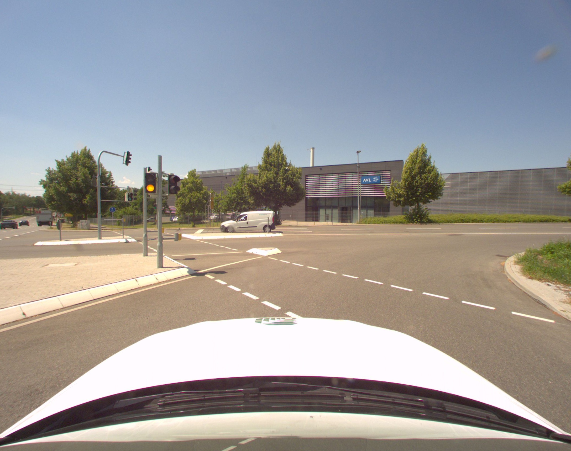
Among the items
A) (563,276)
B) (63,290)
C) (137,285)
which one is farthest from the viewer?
(563,276)

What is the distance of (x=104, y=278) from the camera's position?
19.3ft

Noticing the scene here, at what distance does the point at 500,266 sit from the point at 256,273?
8271 mm

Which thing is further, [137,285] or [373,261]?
[373,261]

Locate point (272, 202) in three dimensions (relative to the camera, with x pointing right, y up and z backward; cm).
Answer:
(-165, 269, -3053)

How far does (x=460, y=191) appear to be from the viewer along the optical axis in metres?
44.2

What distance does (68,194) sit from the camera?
31.9m

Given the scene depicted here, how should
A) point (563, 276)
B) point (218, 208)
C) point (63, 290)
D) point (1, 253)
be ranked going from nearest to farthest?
point (63, 290), point (563, 276), point (1, 253), point (218, 208)

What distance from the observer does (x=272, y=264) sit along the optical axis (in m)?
8.67

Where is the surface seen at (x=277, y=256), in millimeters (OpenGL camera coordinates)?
(-336, -1237, -10482)

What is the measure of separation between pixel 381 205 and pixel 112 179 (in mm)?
46203

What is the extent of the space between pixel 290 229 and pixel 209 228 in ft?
29.6

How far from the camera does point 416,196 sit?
28.4m

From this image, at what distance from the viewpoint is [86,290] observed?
4.87 meters

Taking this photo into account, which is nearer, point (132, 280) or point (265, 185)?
point (132, 280)

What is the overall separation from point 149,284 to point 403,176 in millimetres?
27395

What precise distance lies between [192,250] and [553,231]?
85.9 ft

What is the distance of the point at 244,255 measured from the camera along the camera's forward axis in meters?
10.7

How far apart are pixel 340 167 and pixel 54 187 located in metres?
46.0

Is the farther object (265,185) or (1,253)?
(265,185)

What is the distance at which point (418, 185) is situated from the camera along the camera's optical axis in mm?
27686

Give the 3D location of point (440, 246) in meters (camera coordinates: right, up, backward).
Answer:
(8.05, -1.09, -13.74)

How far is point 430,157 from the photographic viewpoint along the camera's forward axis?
2804 cm
